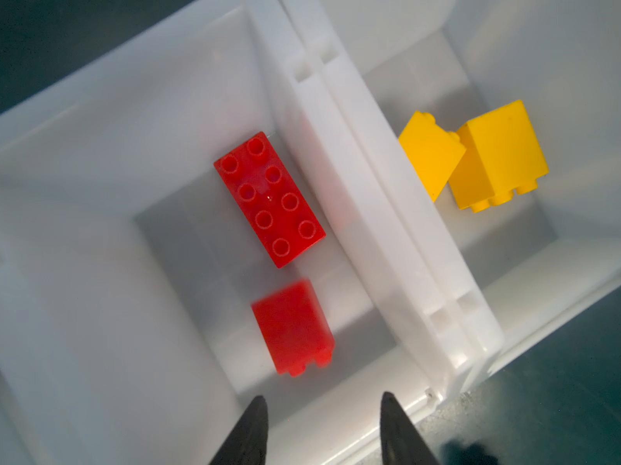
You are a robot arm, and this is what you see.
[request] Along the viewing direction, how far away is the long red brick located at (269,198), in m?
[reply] 0.142 meters.
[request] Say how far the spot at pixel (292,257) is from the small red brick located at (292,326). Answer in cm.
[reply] 3.4 centimeters.
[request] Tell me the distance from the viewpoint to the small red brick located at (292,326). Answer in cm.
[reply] 13.7 centimeters.
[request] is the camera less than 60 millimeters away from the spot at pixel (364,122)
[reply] No.
